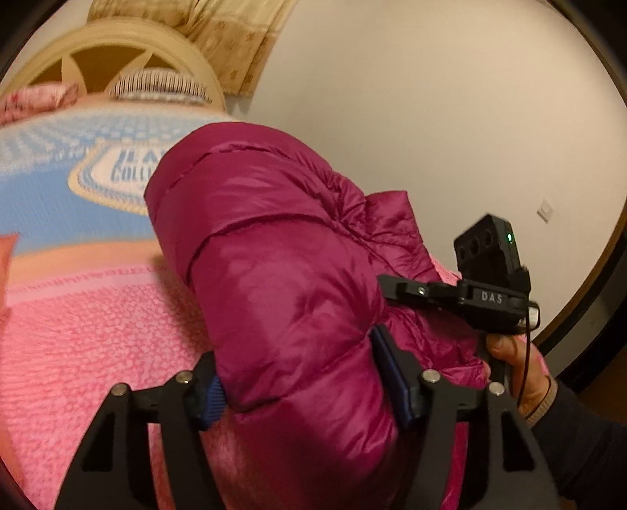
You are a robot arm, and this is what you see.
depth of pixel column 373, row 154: 135 centimetres.
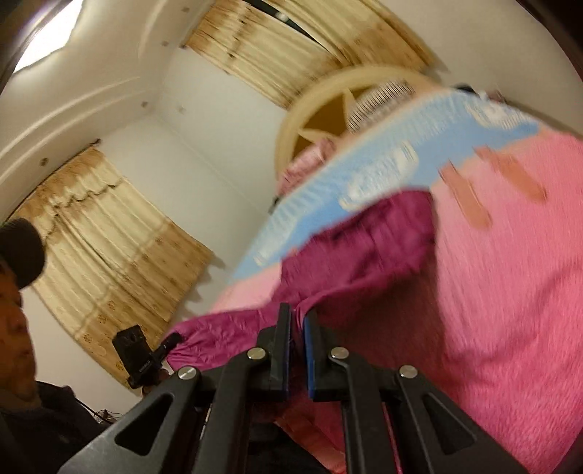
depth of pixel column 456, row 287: 23 centimetres.
